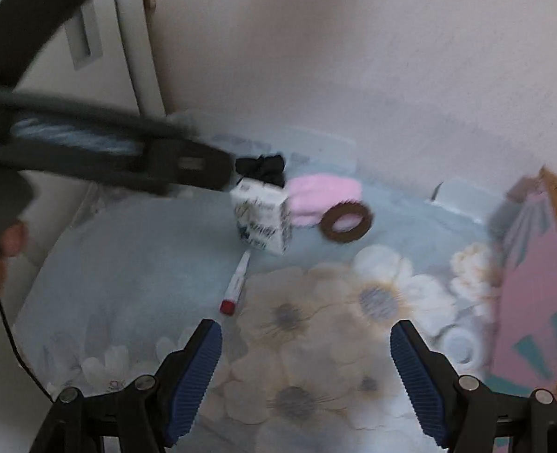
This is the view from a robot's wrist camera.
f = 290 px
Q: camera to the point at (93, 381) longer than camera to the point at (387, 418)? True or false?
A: true
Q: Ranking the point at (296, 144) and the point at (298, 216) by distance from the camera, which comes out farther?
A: the point at (296, 144)
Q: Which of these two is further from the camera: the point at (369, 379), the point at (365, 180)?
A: the point at (365, 180)
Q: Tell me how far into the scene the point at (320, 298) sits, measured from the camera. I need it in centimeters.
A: 21.8 centimeters
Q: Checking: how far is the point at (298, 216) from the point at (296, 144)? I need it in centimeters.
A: 12.3 centimeters
